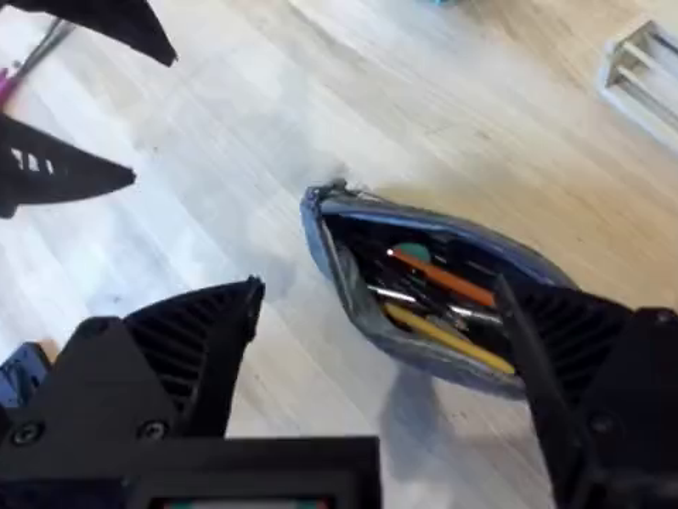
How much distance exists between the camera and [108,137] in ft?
1.94

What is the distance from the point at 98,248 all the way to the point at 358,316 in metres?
0.34

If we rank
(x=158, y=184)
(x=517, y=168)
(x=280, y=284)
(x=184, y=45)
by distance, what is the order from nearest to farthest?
(x=517, y=168), (x=280, y=284), (x=158, y=184), (x=184, y=45)

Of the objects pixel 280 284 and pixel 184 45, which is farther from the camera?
pixel 184 45

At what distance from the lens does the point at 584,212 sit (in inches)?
15.53

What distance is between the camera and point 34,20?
0.70 meters

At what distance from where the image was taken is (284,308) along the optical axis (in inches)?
18.08

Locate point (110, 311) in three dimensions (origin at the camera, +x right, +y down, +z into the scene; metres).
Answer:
(-0.222, 0.056, 0.523)

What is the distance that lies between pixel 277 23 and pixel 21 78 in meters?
0.35

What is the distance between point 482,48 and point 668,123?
0.17 m

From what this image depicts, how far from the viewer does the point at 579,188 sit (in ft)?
1.31

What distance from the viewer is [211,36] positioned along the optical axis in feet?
1.93

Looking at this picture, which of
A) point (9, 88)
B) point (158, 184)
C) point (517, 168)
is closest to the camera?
point (517, 168)

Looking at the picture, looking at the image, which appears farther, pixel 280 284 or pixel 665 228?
pixel 280 284

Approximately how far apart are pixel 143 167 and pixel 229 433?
29.3 centimetres

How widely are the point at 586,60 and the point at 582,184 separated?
0.382 ft

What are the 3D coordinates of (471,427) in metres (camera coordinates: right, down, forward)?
(0.098, 0.128, 0.379)

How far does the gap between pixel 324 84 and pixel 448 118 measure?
0.443 feet

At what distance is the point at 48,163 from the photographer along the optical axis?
0.27m

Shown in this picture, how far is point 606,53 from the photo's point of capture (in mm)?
375

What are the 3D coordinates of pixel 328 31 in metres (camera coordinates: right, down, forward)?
(-0.011, -0.230, 0.533)

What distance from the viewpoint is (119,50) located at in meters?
0.63

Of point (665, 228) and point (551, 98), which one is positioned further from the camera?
point (551, 98)
